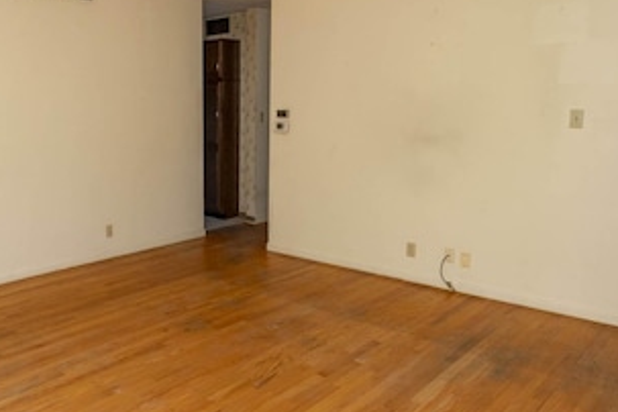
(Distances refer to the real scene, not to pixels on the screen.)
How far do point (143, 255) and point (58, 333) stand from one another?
182 cm

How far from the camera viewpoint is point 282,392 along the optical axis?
281 cm

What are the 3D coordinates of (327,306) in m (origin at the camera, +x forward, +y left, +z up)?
(4.02, -0.09, -0.69)

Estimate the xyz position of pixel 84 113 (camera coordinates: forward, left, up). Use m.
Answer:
(4.62, 1.90, 0.79)

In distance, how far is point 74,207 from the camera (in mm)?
4653

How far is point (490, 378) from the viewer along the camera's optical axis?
3.14 metres

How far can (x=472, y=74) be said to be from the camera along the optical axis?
167 inches

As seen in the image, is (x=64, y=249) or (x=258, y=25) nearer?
(x=64, y=249)

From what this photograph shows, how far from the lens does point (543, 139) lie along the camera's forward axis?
4.05 m

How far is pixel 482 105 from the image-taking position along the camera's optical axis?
4242 millimetres

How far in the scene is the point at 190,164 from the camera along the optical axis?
571 cm

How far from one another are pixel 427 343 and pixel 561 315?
43.0 inches

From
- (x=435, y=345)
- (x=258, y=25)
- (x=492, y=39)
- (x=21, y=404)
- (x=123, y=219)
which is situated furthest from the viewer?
(x=258, y=25)

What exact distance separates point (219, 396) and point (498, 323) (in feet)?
6.54

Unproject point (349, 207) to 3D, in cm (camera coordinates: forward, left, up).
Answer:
(493, -30, -1)

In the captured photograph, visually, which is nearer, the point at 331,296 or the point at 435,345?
the point at 435,345

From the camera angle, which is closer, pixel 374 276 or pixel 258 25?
pixel 374 276

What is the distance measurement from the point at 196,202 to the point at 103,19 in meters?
2.03

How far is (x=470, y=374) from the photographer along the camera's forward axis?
317 cm

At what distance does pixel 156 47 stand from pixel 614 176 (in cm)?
369

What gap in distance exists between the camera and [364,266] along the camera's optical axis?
491 centimetres

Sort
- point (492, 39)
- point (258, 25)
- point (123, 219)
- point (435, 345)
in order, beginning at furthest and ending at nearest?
1. point (258, 25)
2. point (123, 219)
3. point (492, 39)
4. point (435, 345)

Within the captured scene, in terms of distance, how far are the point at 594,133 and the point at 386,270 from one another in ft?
5.61
